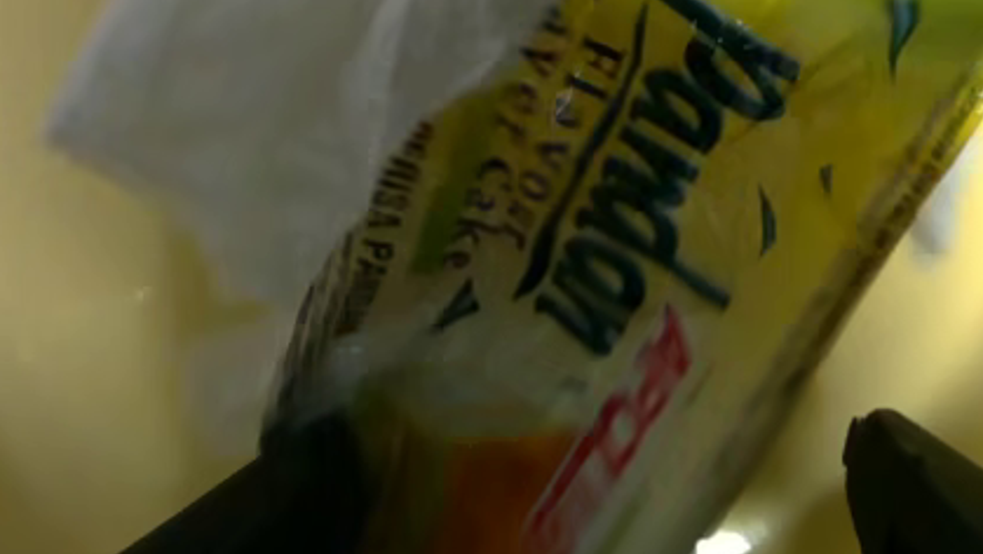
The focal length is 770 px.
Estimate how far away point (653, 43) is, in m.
0.074
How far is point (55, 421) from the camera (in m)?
0.105
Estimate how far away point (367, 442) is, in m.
0.081
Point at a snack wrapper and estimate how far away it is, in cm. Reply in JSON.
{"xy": [590, 285], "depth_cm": 7.6}
